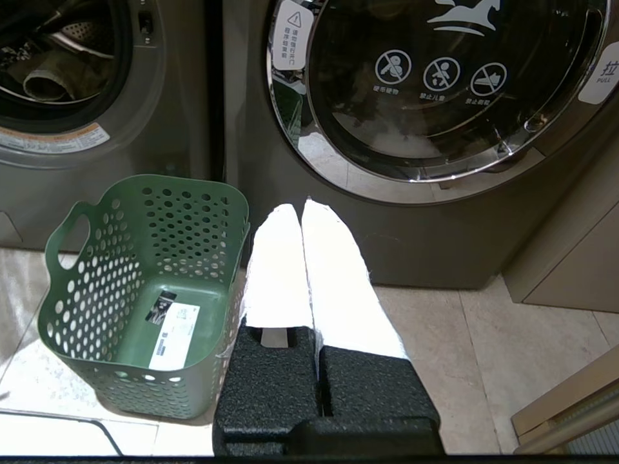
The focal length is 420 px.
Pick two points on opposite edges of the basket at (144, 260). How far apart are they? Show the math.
Physical size ~ 44.8 cm
Endpoints: (127, 413), (155, 175)
Size in the image = sqrt((155 - 127)**2 + (413 - 175)**2) = 240 px
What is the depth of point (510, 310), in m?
1.02
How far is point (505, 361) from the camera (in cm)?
93.7
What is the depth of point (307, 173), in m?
0.80
